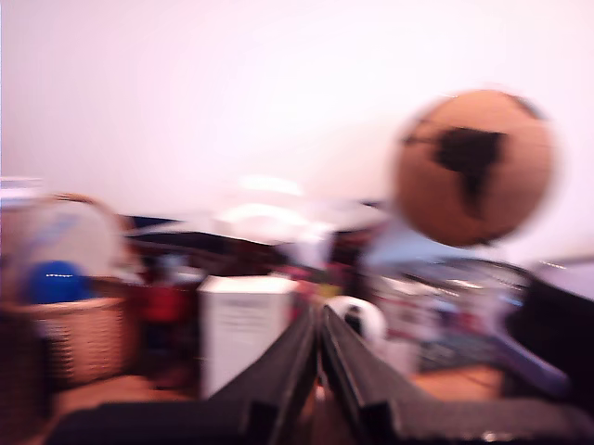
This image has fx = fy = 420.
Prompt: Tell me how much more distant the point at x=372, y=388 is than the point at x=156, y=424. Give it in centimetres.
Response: About 2.7 centimeters.

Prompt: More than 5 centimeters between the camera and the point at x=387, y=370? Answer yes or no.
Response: Yes.

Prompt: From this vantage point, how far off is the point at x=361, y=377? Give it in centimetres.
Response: About 8.6 centimeters.

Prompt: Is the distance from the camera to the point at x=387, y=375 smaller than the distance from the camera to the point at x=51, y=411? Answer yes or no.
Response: Yes.

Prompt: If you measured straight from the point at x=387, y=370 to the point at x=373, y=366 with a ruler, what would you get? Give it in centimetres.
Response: About 0.3 centimeters.

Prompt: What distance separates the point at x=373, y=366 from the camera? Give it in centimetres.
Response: About 9.1 centimeters.

